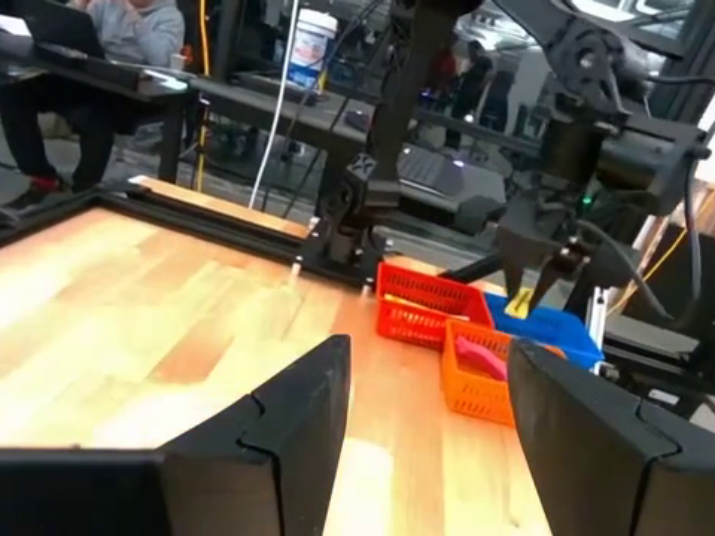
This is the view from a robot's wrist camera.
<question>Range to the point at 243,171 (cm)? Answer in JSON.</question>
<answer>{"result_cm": 321.4}</answer>
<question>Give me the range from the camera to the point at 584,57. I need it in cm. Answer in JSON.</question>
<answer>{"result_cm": 42.5}</answer>
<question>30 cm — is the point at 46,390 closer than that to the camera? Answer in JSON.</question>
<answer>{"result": false}</answer>
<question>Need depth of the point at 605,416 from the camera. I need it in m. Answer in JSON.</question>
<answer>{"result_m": 0.066}</answer>
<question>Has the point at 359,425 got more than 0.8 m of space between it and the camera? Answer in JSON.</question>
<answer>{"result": false}</answer>
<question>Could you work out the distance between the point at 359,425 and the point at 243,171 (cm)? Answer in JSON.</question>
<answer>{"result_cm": 295.6}</answer>
